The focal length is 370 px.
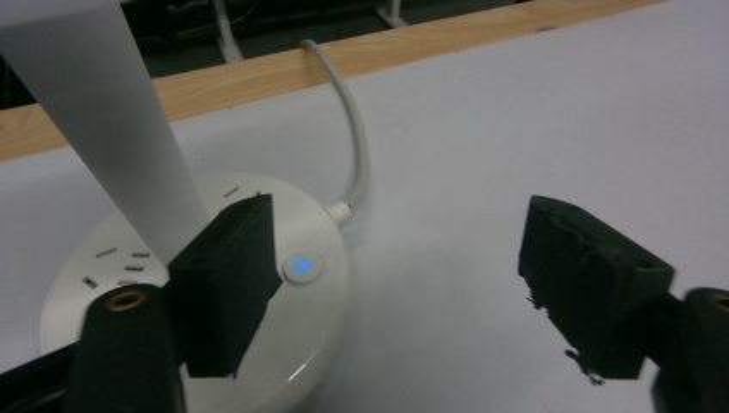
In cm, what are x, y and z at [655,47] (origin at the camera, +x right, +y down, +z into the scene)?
(27.2, -14.9, 34.6)

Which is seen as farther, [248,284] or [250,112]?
[250,112]

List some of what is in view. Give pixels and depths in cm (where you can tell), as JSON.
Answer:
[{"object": "lit blue button", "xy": [301, 265], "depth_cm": 15.3}, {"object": "white cord", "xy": [360, 147]}]

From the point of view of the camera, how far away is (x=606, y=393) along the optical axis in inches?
6.01

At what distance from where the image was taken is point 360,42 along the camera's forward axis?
0.368 meters

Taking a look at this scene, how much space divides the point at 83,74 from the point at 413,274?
15.0 centimetres

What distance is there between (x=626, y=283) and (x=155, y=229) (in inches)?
4.73

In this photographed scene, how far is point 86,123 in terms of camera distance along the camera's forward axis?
8.3cm

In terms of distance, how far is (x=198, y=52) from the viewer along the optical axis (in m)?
1.490

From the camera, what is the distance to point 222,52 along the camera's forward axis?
1480mm

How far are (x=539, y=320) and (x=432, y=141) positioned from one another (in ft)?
0.424

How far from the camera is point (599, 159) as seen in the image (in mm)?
245

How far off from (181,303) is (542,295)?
81mm

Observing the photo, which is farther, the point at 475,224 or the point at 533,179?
the point at 533,179

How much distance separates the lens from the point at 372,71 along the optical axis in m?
0.329

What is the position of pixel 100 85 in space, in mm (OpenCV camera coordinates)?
(-56, -26, 79)

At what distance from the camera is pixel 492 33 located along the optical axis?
37.9cm

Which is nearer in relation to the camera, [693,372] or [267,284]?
[693,372]
